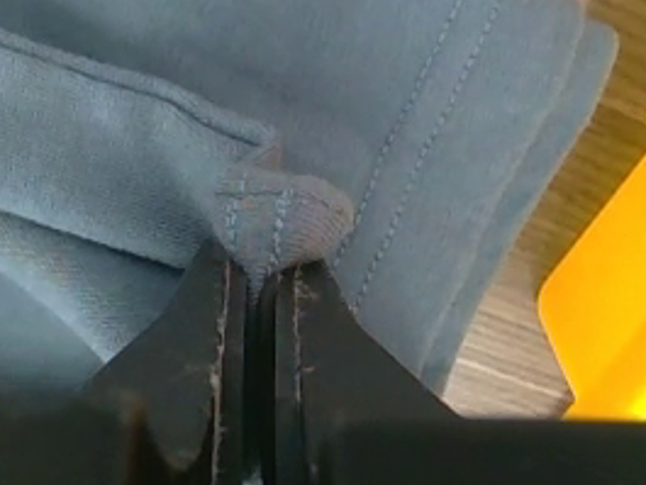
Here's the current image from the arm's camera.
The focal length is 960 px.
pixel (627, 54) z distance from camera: 18.5 cm
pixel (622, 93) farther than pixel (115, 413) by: 15.2 cm
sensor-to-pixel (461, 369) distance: 21.6 cm
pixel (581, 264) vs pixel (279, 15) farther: pixel (581, 264)
